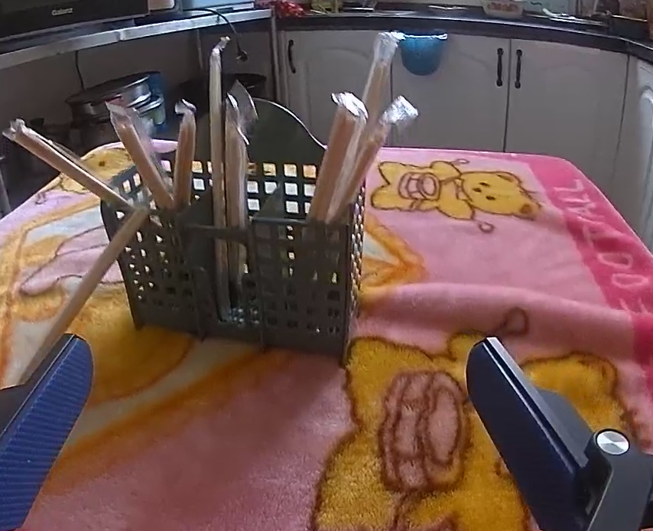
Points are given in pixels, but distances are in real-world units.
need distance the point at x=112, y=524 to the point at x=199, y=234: 0.187 metres
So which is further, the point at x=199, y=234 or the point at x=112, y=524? The point at x=199, y=234
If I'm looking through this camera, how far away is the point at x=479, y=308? 0.352 metres
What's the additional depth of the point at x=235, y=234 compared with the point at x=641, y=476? 0.225 metres
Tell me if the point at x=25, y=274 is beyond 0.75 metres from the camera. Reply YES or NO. NO
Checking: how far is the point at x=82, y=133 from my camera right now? 1.041 metres
